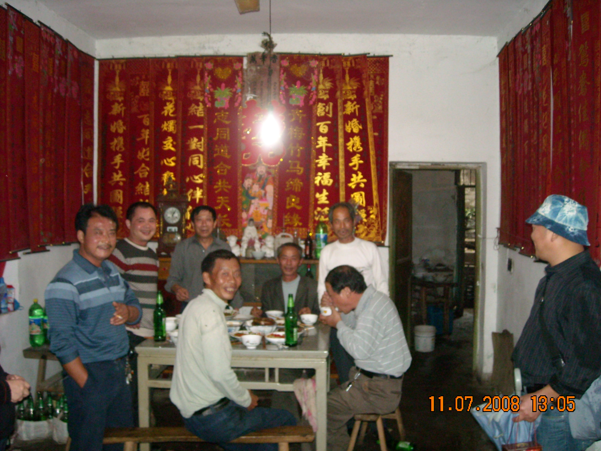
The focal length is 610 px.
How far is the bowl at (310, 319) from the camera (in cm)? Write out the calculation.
Edges: (300, 317), (317, 317)
True size ≈ 11.3 cm
Size in the image = 317 - 300 = 17 px
Depth = focal length · true size / size in the image = 610 · 11.3 / 17 = 405.5 cm
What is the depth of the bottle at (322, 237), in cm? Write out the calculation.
Edges: (320, 220), (320, 256)
True size ≈ 31.9 cm
Size in the image = 256 - 220 = 36 px
Depth = focal length · true size / size in the image = 610 · 31.9 / 36 = 540.5 cm
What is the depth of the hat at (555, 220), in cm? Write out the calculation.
Edges: (527, 219), (589, 244)
True size ≈ 26.0 cm
Size in the image = √((589 - 527)² + (244 - 219)²) = 67 px
Depth = focal length · true size / size in the image = 610 · 26.0 / 67 = 236.7 cm
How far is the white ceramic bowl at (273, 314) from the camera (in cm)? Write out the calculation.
Edges: (265, 314), (283, 312)
True size ≈ 11.8 cm
Size in the image = √((283 - 265)² + (314 - 312)²) = 18 px
Depth = focal length · true size / size in the image = 610 · 11.8 / 18 = 399.9 cm
